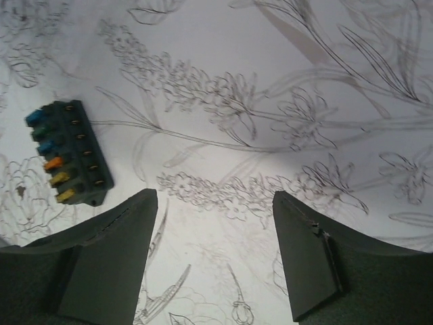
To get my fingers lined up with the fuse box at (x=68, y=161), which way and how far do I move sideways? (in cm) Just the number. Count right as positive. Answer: -13.1
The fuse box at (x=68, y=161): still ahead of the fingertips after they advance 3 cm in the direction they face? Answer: yes
